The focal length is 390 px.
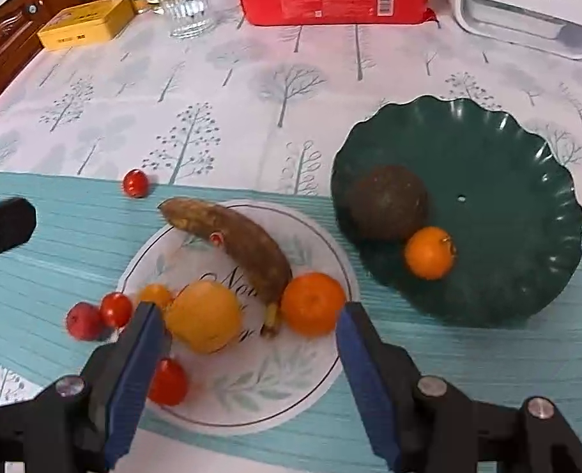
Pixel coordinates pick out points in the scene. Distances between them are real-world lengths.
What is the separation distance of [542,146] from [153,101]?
464 millimetres

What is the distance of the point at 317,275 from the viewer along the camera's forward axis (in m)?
0.279

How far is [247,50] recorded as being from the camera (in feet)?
1.654

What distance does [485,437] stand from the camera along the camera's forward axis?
0.070m

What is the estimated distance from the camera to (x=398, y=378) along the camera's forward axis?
8.8cm

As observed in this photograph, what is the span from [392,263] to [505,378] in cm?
13.0

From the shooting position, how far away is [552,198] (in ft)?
1.018

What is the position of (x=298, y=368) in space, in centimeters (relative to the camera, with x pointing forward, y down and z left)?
(27.6, 9.7, -0.7)

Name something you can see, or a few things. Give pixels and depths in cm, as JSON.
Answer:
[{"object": "green dish", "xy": [504, 178], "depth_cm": 33.7}, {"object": "orange", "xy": [428, 252], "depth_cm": 27.6}, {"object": "white plate", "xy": [280, 382], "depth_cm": 27.1}, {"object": "dark round fruit", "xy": [386, 203], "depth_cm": 27.9}, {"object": "banana", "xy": [242, 245], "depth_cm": 30.0}]

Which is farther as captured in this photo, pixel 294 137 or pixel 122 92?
pixel 122 92

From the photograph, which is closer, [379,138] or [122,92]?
[379,138]

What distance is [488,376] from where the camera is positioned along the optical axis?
10.06 inches

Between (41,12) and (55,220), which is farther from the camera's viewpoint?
(41,12)

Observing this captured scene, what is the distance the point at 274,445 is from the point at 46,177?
39.6 centimetres

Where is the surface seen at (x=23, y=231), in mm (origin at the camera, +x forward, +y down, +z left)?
(121, 0, 99)

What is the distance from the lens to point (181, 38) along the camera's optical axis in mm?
546

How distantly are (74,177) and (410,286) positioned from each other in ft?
1.234

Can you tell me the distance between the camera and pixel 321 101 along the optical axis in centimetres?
42.7
